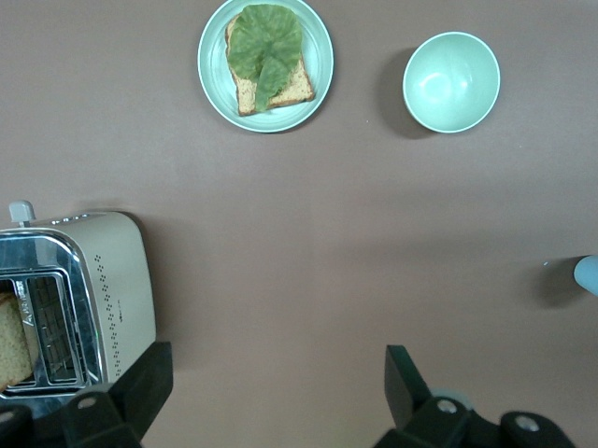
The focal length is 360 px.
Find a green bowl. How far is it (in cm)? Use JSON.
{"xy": [451, 79], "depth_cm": 54.1}
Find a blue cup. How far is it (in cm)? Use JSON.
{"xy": [584, 270], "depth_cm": 57.5}
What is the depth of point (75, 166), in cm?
57.8
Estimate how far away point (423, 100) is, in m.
0.548
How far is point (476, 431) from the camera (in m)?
0.100
